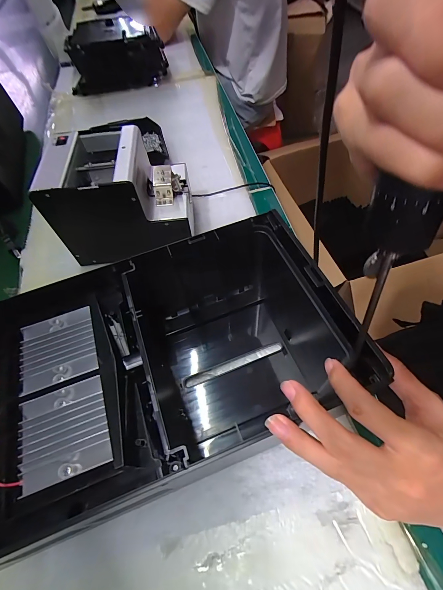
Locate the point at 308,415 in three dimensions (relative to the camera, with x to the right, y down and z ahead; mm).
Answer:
(55, 76, 185)

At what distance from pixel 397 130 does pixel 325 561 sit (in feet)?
1.081

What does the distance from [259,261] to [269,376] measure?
14.4 cm

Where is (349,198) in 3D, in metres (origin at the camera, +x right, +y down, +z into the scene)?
(0.574, -0.431, 1.306)

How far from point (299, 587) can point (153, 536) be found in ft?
0.438

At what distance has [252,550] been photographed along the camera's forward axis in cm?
26.1

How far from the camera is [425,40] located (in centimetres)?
9.2

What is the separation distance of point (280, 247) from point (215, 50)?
40.30 inches

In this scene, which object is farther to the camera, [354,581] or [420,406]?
[354,581]

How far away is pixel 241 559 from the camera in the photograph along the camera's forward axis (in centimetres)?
25.8

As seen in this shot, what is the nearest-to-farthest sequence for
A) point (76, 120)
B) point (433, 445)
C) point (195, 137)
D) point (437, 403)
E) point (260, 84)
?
1. point (433, 445)
2. point (437, 403)
3. point (195, 137)
4. point (76, 120)
5. point (260, 84)

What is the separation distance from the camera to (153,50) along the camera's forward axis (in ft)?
2.341

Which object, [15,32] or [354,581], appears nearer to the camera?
[354,581]

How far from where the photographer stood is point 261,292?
0.389 m

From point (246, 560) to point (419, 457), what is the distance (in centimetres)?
19.1

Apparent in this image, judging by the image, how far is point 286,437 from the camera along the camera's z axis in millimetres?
183

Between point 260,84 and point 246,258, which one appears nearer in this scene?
point 246,258

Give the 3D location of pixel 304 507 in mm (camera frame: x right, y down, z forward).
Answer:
(78, 202, 277)

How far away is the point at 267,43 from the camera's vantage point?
36.21 inches

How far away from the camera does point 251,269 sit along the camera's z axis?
384 mm

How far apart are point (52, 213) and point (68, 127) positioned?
0.512 metres

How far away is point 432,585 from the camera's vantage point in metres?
0.242

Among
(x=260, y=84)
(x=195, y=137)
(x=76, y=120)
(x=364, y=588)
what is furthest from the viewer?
(x=260, y=84)
